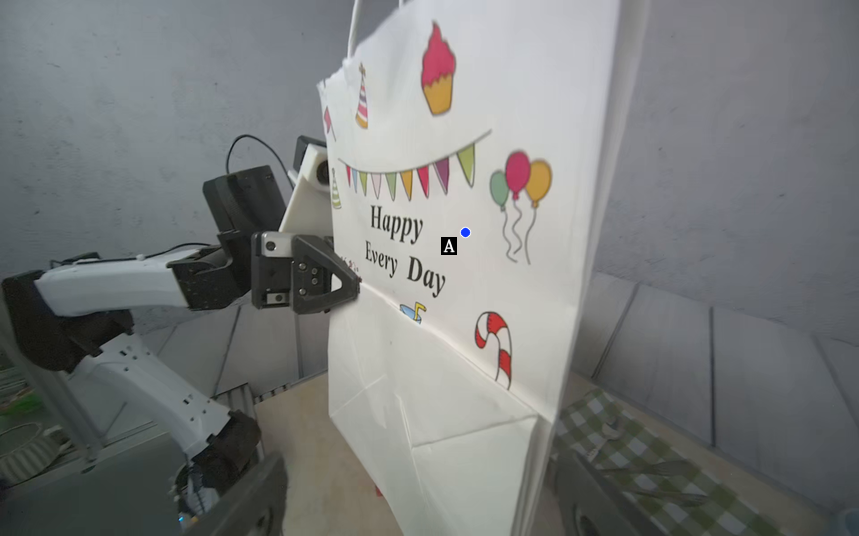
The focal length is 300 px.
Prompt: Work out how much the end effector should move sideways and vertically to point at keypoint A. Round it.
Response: The offset is 2 cm to the right and 5 cm up.

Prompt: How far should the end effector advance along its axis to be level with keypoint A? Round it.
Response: Approx. 7 cm.

